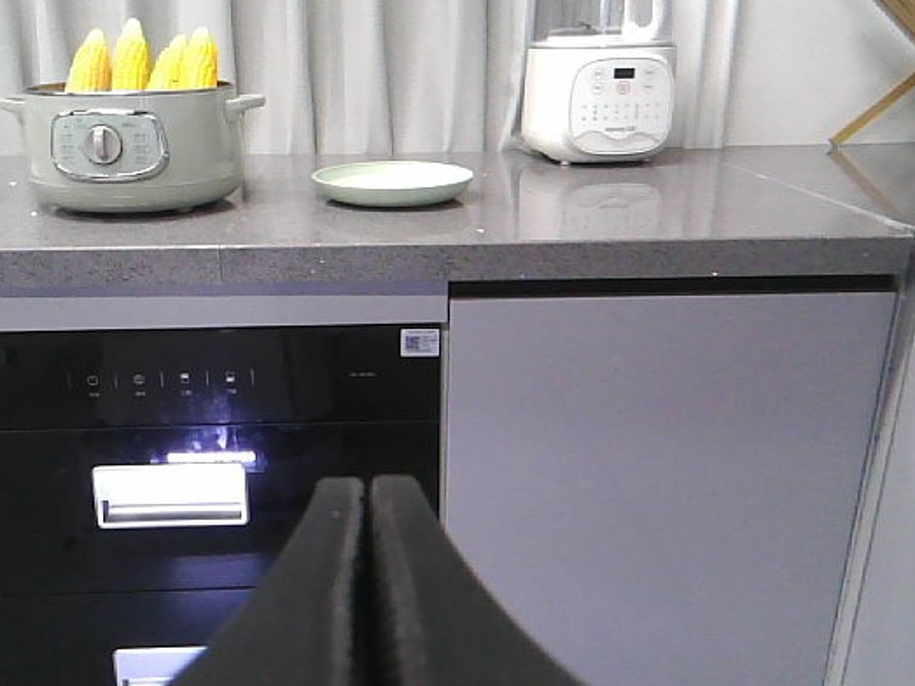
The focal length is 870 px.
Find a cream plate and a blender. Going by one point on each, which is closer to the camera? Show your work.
Cream plate: at (391, 186), depth ≈ 105.2 cm
Blender: at (600, 63), depth ≈ 119.8 cm
Compare the depths: 105.2 < 119.8
Closer: cream plate
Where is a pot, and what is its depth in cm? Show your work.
Location: (156, 149)
Edges: (27, 149), (240, 147)
Apparent span = √((240 − 27)² + (149 − 147)²) = 213 px
True span ≈ 23.2 cm
Depth = focal length × true span / apparent span = 870 × 23.2 / 213 = 94.8 cm
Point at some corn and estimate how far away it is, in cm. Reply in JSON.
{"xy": [91, 72], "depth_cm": 104.3}
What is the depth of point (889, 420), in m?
0.925
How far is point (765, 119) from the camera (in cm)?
143.4
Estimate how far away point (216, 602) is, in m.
1.003
